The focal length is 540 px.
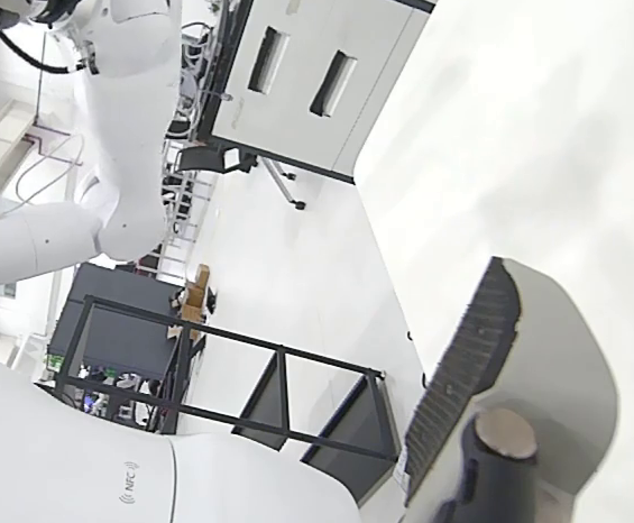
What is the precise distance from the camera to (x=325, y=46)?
0.99m

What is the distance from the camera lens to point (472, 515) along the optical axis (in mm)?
73

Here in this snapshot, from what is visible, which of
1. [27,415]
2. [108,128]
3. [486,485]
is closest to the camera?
[486,485]

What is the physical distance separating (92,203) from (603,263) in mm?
509

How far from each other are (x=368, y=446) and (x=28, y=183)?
5743 mm

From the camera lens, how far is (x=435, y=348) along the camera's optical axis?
1.684 ft

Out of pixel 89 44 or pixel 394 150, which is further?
pixel 394 150

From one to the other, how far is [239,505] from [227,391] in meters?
3.56

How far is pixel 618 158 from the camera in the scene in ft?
1.27

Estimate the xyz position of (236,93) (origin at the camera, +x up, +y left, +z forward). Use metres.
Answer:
(0.325, 0.165, 1.046)

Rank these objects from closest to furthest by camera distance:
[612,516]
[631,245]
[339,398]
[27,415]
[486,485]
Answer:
[486,485] → [612,516] → [631,245] → [27,415] → [339,398]

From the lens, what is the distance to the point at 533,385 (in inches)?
3.38

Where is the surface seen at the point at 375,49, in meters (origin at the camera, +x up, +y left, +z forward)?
(0.375, -0.095, 0.992)

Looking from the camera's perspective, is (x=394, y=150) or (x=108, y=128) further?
(x=394, y=150)

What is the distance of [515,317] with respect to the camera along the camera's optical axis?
0.09 metres

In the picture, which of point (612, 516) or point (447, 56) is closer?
point (612, 516)

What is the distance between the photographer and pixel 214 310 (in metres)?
5.17

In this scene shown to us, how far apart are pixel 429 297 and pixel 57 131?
6.75m

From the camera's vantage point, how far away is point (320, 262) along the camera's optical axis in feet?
10.24

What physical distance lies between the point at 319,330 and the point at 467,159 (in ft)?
7.62

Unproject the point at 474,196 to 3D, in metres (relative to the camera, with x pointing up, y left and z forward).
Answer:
(0.060, -0.142, 0.534)

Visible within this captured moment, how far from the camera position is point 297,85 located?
1.04 metres
